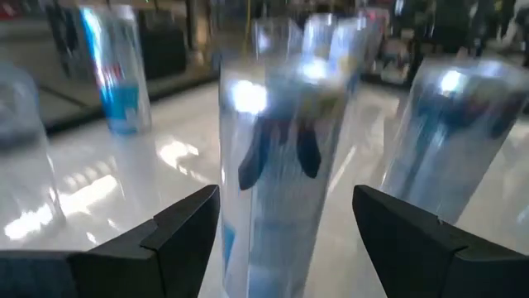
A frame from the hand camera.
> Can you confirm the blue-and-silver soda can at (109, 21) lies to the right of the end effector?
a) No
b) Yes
a
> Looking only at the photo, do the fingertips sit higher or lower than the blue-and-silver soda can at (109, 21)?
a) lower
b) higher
a
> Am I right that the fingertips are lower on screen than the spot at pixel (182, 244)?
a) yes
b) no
b
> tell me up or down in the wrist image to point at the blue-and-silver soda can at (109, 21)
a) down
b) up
b
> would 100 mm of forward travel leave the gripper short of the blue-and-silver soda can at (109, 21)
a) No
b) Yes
b
